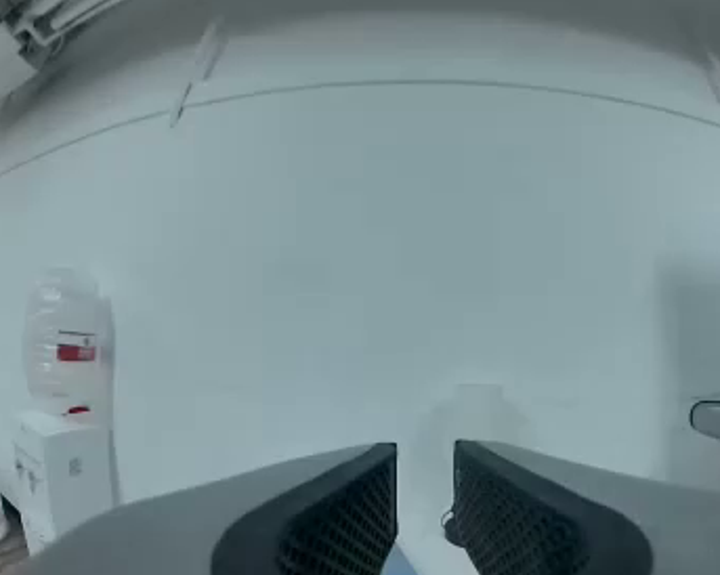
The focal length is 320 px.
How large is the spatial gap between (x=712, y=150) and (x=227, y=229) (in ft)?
6.458

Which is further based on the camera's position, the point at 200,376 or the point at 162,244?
the point at 162,244

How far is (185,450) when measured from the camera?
0.984 meters

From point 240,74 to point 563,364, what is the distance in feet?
5.731

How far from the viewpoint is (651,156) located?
2.650 ft

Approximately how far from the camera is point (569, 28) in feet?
3.311

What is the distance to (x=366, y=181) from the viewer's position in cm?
102.4

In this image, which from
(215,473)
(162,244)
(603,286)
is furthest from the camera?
(162,244)

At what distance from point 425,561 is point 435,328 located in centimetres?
58.1

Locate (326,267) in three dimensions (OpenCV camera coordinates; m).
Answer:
(-0.104, -0.061, 0.990)

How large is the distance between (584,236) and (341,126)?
929 millimetres

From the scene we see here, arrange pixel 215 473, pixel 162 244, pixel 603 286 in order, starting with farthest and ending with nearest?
pixel 162 244
pixel 215 473
pixel 603 286

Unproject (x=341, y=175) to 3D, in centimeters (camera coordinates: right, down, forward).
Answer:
(-7.2, -37.9, 105.1)

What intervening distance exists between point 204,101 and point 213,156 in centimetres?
36.1

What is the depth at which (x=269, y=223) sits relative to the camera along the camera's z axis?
107.3 cm

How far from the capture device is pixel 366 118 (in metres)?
1.086

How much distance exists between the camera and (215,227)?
112.6 centimetres

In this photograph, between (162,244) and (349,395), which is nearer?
(349,395)

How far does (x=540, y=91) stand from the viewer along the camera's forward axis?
37.91 inches

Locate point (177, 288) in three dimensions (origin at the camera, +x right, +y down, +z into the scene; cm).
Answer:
(-65.9, 0.6, 111.3)

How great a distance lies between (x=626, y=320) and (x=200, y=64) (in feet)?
7.070

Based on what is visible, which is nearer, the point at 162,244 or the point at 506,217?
the point at 506,217

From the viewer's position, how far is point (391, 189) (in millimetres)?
997
